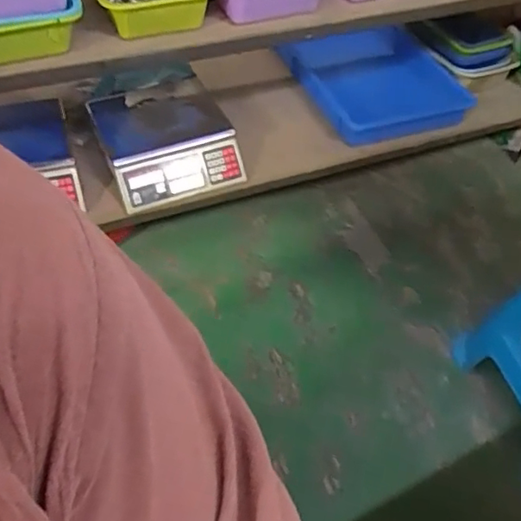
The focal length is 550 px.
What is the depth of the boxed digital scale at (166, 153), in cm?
125.8
